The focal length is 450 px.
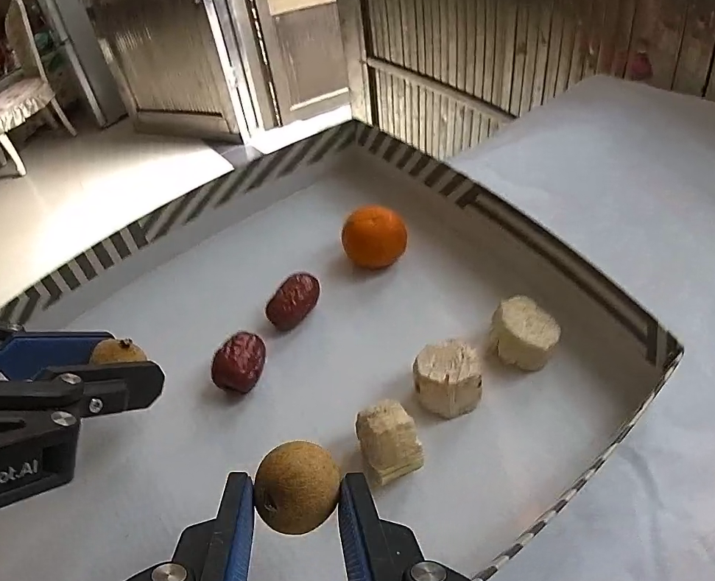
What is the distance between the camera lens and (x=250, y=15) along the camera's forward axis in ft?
5.086

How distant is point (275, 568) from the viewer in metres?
0.136

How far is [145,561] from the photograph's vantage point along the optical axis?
0.446ft

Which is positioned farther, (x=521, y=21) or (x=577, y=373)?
(x=521, y=21)

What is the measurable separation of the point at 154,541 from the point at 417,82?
1.000m

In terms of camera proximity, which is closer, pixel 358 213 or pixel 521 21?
pixel 358 213

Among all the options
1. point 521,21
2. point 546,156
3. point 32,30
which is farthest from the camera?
point 32,30

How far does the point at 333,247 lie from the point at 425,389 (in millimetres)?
102

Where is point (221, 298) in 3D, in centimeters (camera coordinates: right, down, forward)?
(-6.8, 0.3, 22.2)

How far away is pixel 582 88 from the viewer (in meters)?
0.409

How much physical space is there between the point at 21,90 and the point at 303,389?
9.232 ft

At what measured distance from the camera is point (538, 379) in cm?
18.4

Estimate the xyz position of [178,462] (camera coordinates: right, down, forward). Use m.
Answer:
(-0.072, 0.069, 0.164)

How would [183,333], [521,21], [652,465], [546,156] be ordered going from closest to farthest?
[652,465] < [183,333] < [546,156] < [521,21]

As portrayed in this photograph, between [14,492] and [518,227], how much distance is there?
220 millimetres

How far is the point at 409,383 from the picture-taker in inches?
7.33

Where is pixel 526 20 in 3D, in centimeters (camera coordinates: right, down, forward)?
(29.2, -45.4, 62.1)

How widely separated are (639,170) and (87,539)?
1.382ft

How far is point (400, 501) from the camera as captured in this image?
0.152m

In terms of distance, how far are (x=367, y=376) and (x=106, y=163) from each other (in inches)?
87.76

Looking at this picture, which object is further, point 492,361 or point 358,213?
point 358,213

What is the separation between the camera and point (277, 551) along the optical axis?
14.0 cm

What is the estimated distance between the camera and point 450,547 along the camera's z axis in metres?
0.140
